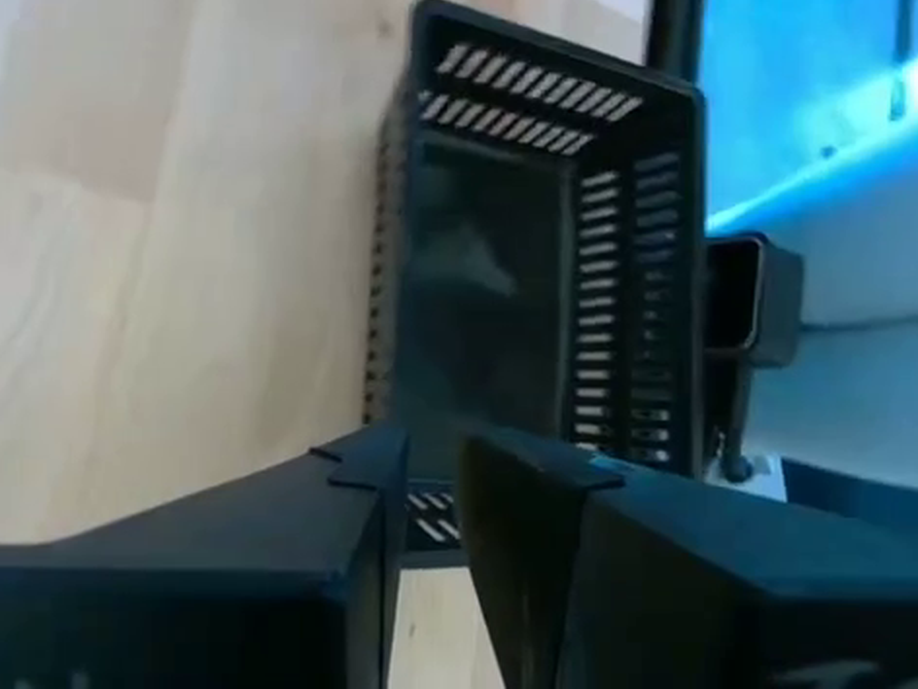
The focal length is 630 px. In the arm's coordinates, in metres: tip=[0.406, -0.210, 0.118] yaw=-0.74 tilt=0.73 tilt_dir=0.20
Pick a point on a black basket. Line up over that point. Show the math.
Black basket: pixel (537, 318)
Where the gripper would land: (237, 472)
Error right in the picture ≈ 0.114 m
Error up in the picture ≈ 0.061 m
Picture right, in the arm's axes = (cos(yaw), sin(yaw)) = (cos(-0.74), sin(-0.74)) = (0.738, -0.674)
Picture up, in the arm's axes = (-sin(yaw), cos(yaw)) = (0.674, 0.738)
Move = error right × picture right + error up × picture up = 0.114 × (0.738, -0.674) + 0.061 × (0.674, 0.738) = (0.125, -0.032) m
Target = tip + move = (0.406, -0.210) + (0.125, -0.032) = (0.531, -0.242) m
Distance to move = √(0.125² + (-0.032)²) = 0.129 m
Lined up to begin with (within 0.02 m)? 0.129 ≥ 0.02, so no
